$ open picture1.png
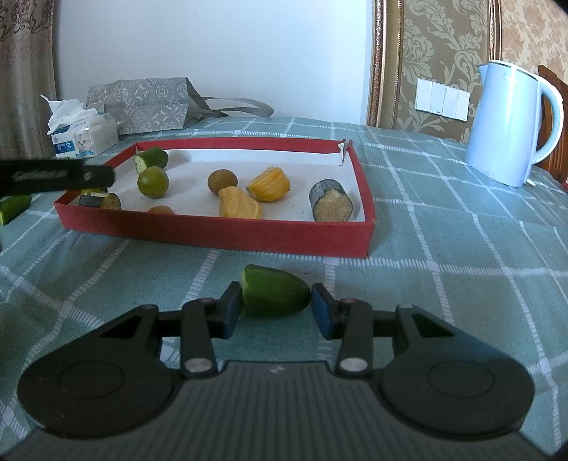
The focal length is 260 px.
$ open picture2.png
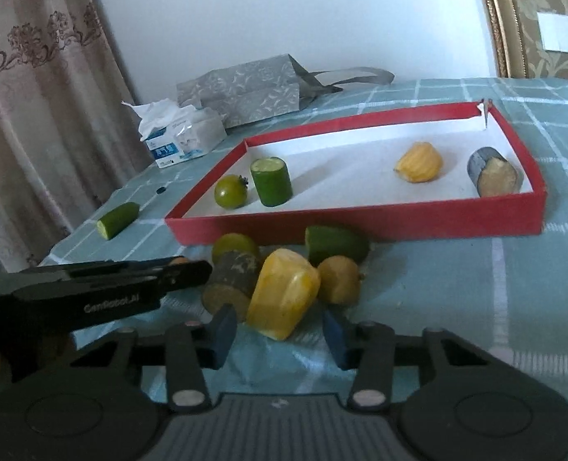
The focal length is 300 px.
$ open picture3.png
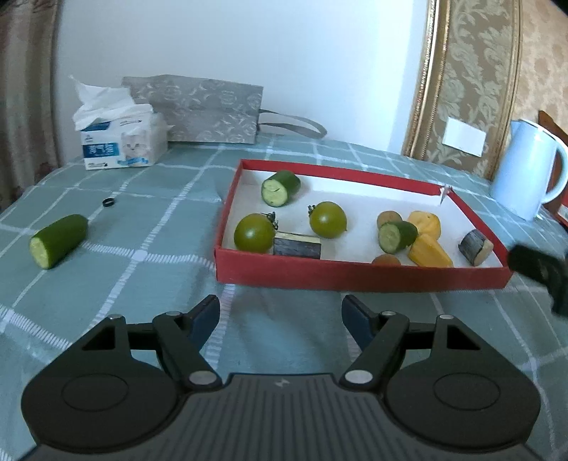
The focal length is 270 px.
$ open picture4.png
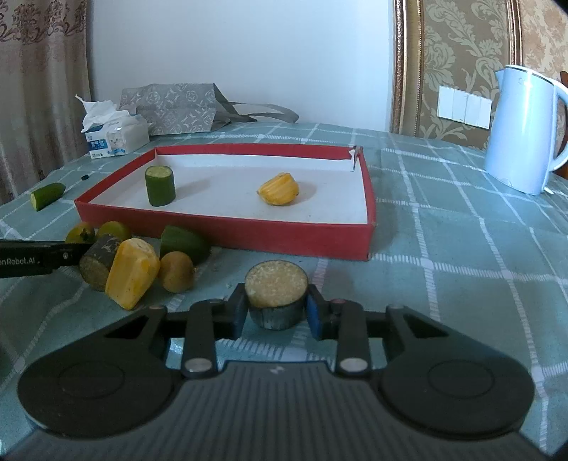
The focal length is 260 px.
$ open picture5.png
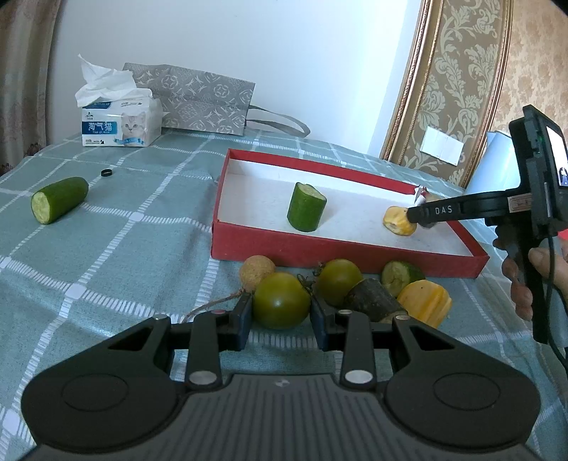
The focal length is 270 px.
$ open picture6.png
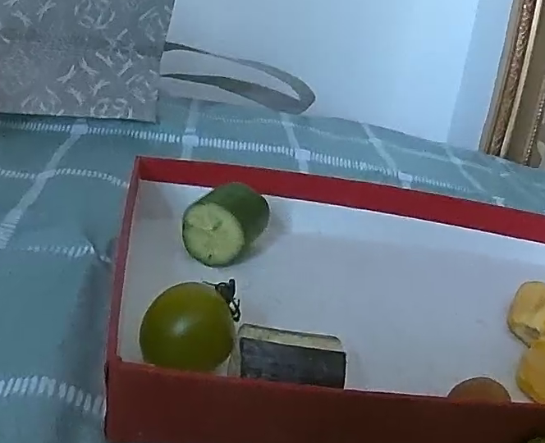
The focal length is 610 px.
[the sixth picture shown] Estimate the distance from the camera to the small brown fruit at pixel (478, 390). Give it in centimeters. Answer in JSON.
{"estimate_cm": 21.4}

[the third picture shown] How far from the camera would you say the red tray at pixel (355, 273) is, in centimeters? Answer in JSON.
{"estimate_cm": 19.1}

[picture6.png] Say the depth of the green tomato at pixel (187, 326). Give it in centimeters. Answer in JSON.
{"estimate_cm": 20.4}

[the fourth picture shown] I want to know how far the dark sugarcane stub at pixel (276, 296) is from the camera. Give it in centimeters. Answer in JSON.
{"estimate_cm": 12.4}

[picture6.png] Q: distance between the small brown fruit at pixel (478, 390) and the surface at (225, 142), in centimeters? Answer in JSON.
{"estimate_cm": 33.3}

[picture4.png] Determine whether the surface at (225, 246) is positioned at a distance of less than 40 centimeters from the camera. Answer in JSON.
{"estimate": true}

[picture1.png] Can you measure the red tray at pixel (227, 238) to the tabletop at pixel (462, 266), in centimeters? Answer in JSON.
{"estimate_cm": 20.3}

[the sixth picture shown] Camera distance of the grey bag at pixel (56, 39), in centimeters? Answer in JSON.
{"estimate_cm": 47.0}

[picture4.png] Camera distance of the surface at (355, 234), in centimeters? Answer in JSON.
{"estimate_cm": 19.0}

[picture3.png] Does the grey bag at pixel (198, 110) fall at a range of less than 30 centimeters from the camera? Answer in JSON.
{"estimate": false}

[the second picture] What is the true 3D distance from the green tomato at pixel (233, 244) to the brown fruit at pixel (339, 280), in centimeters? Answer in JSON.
{"estimate_cm": 8.4}

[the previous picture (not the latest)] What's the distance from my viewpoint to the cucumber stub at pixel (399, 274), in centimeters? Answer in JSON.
{"estimate_cm": 20.1}

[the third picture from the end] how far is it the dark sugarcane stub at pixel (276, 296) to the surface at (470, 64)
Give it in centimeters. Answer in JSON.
{"estimate_cm": 78.1}

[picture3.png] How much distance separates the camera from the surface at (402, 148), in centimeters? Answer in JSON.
{"estimate_cm": 69.2}

